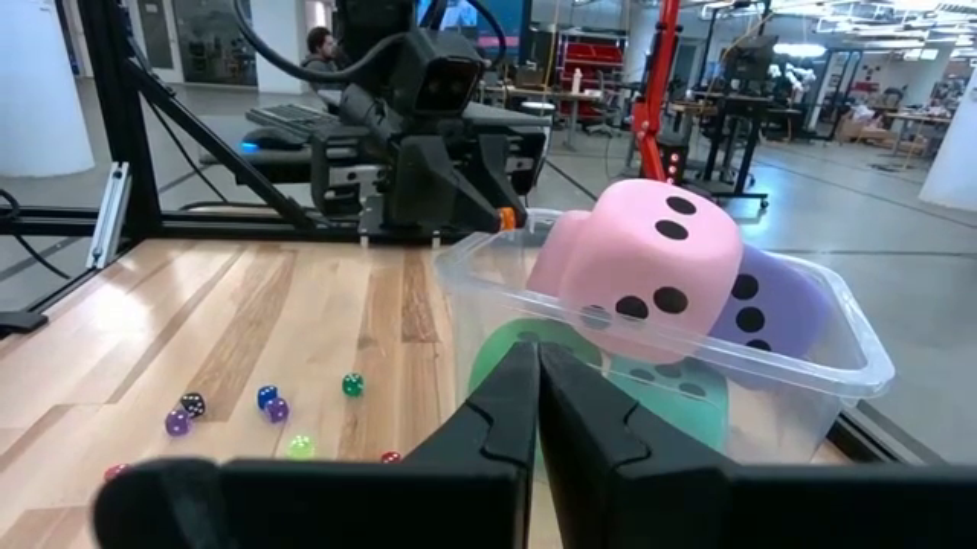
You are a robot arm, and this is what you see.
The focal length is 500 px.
A speaker who always confuses left and right asks for 'the right one' of the purple die at pixel column 277, row 409 and the pink die at pixel column 652, row 258 in this picture. Which do they actually want, the pink die at pixel column 652, row 258 or the purple die at pixel column 277, row 409?
The purple die
To grab the pink die at pixel column 652, row 258 from the side while staying clear of the purple die at pixel column 277, row 409, approach from its left or right side, camera's view?
Right
Would it be a mistake to say the pink die at pixel column 652, row 258 is farther from the camera than the purple die at pixel column 277, row 409?
Yes
